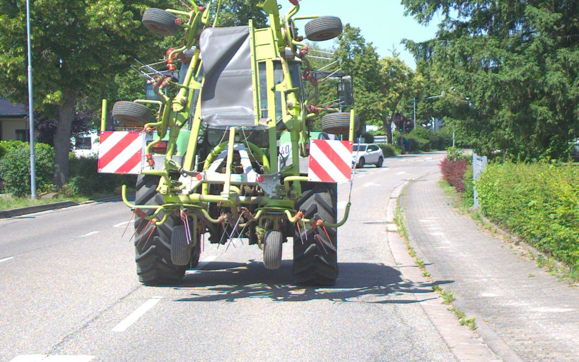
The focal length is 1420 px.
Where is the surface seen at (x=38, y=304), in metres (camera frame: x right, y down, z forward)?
(-2.57, 1.26, 14.55)

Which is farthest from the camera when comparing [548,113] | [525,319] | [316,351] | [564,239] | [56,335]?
[548,113]

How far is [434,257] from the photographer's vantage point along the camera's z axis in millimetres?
21225

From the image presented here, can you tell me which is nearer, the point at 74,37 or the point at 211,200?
the point at 211,200

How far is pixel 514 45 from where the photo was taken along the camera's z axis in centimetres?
3793

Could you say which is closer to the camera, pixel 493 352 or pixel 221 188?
pixel 493 352

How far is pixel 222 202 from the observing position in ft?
46.7

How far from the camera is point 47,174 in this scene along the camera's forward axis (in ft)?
132

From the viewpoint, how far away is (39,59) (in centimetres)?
4100

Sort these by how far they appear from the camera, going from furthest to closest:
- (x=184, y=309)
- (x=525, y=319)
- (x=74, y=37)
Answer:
(x=74, y=37) → (x=184, y=309) → (x=525, y=319)

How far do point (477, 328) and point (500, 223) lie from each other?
15.7 m

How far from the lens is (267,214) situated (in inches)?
556

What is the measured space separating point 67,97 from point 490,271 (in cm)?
2466

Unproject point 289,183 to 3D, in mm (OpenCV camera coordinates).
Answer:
(0, 26, 14658)

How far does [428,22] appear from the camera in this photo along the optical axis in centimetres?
3726

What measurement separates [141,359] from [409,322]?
325cm

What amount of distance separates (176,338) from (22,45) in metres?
30.1

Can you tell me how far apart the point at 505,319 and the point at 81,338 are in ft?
13.0

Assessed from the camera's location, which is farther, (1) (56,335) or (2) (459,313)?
(2) (459,313)

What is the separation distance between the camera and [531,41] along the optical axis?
39443 mm

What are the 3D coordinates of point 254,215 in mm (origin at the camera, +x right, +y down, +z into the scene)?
(-396, 392, 16130)

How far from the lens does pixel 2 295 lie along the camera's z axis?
15548 millimetres

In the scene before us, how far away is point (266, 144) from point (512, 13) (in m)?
23.0
